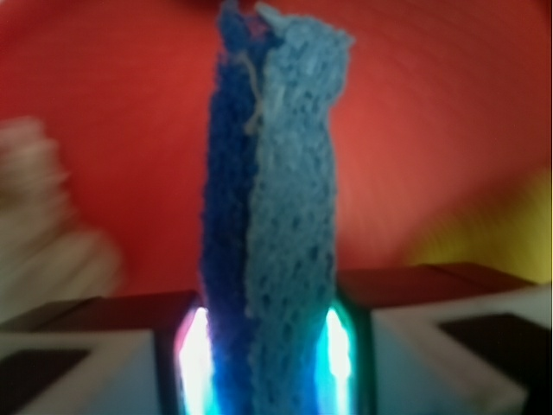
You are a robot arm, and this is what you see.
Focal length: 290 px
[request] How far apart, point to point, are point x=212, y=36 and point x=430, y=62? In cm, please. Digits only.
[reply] 7.5
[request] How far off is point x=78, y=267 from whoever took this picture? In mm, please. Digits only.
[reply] 93
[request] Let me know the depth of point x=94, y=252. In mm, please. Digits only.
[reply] 93
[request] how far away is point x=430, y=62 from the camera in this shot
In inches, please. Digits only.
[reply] 3.7
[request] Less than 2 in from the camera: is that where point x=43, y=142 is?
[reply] no
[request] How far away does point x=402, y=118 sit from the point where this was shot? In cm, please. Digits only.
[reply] 9.4
